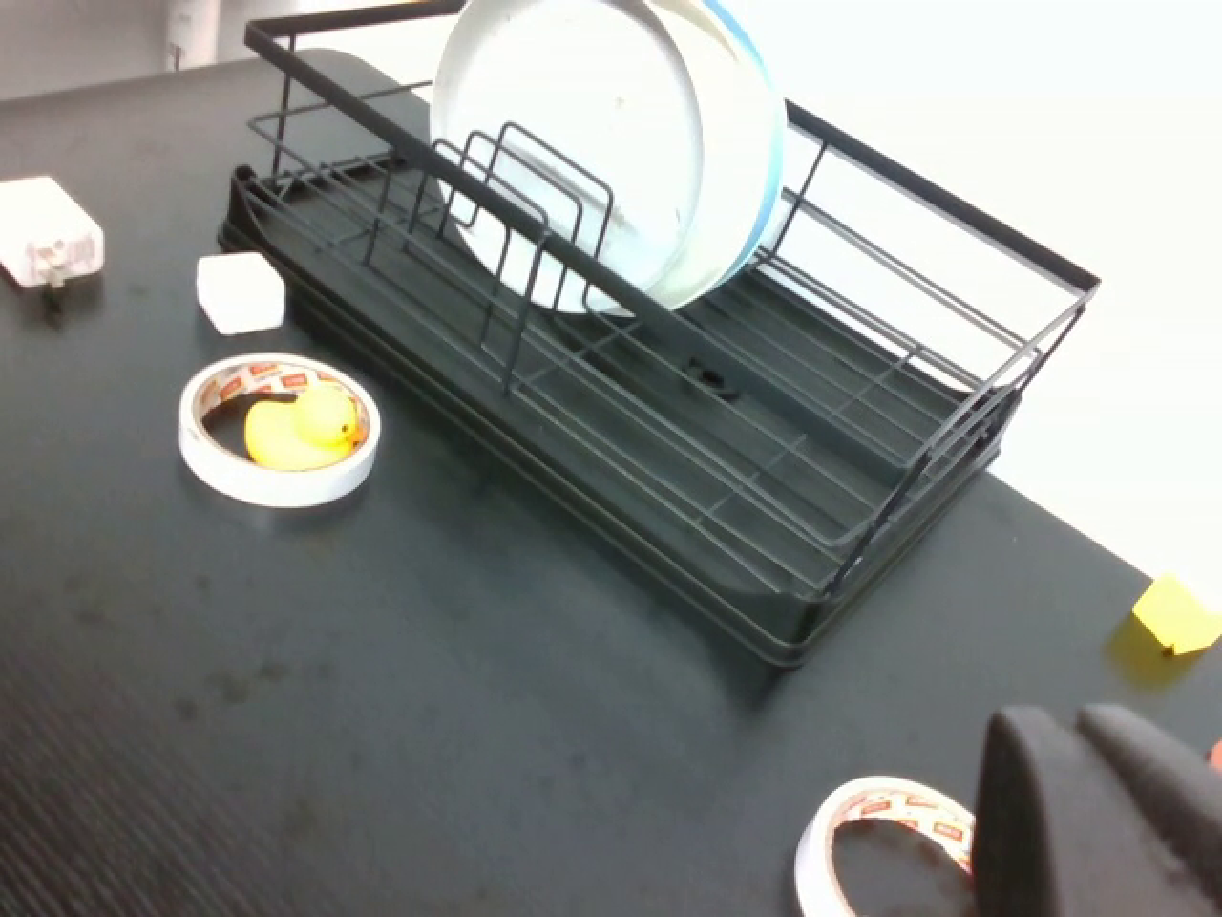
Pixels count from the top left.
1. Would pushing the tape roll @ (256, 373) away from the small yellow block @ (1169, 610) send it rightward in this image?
no
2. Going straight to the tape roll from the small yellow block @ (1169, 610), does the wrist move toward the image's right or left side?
left
